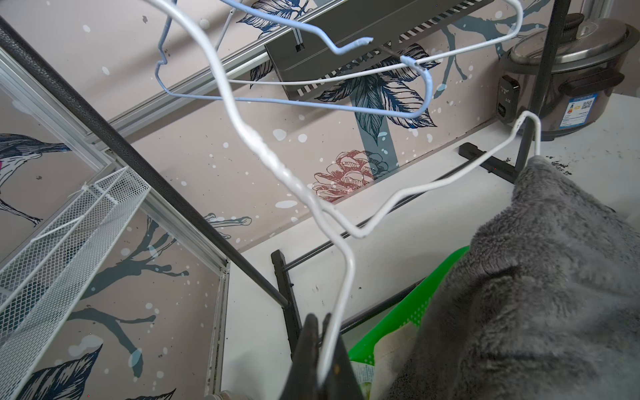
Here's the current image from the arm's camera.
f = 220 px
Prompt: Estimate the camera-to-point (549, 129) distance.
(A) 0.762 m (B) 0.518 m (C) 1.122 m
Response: B

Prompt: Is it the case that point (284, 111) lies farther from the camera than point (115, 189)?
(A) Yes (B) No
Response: A

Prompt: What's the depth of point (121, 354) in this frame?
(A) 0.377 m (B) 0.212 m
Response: A

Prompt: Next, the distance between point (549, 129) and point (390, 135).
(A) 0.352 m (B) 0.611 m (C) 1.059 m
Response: A

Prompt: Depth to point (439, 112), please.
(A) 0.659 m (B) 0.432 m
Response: A

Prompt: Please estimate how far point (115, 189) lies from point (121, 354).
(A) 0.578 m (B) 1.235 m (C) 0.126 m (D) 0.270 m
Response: D

